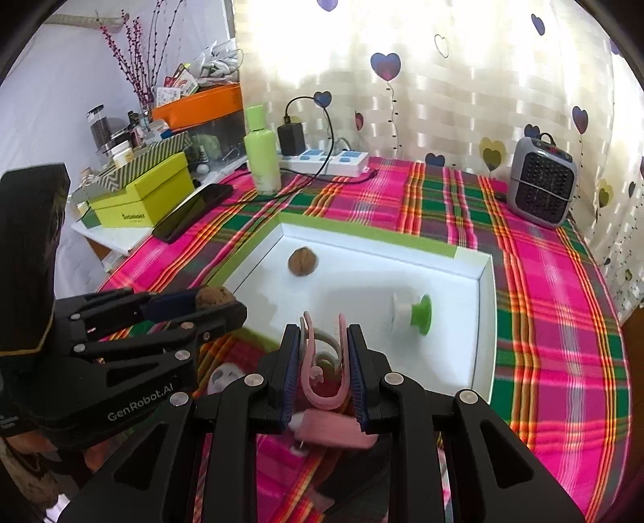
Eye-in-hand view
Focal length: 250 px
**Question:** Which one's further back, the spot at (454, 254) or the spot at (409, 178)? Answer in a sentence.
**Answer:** The spot at (409, 178) is more distant.

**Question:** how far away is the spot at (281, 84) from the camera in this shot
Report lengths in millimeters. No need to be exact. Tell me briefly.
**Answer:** About 478 mm.

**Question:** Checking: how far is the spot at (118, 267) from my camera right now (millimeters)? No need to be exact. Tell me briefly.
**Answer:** Approximately 312 mm.

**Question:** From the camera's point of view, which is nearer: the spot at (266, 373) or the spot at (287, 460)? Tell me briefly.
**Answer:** The spot at (266, 373), by the look of it.

